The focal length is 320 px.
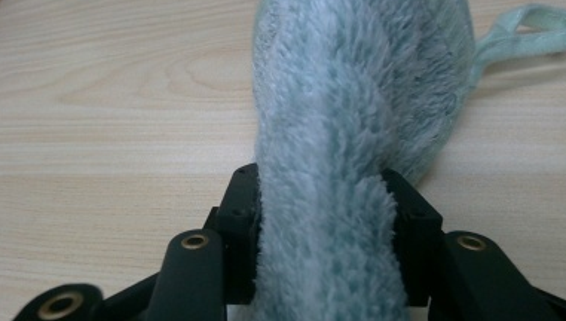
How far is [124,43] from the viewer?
0.215 metres

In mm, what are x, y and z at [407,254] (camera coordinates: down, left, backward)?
(21, -28, -72)

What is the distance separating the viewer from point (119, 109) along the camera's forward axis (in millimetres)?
186

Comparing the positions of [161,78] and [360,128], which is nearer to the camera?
[360,128]

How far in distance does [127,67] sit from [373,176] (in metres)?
0.187

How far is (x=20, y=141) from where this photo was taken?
0.641ft

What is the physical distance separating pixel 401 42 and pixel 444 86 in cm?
2.5

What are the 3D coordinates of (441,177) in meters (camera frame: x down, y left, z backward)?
(0.006, -0.059, -0.119)

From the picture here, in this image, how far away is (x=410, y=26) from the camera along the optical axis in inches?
3.21

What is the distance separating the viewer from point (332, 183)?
0.066 m

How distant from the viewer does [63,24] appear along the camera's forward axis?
0.246 m

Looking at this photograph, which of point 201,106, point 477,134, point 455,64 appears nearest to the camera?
point 455,64

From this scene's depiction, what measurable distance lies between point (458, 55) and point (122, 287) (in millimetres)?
151

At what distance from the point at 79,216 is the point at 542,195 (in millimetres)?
197

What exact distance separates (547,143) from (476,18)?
69 mm

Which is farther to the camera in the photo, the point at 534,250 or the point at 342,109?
the point at 534,250

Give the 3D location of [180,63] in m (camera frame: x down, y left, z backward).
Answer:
(-0.057, 0.060, -0.191)

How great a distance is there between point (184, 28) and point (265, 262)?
0.183 metres

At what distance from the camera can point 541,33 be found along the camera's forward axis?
0.132 m

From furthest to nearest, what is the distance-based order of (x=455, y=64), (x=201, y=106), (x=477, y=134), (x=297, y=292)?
(x=201, y=106), (x=477, y=134), (x=455, y=64), (x=297, y=292)

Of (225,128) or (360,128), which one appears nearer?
(360,128)

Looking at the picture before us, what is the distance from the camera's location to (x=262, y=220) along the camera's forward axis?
0.241 ft

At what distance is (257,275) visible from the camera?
70 mm
